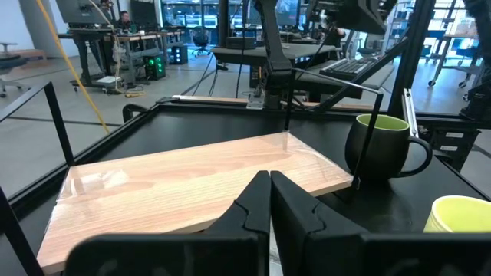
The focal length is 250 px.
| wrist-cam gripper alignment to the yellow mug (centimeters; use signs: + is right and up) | (22, -11) |
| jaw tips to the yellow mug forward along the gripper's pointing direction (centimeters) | 13 |
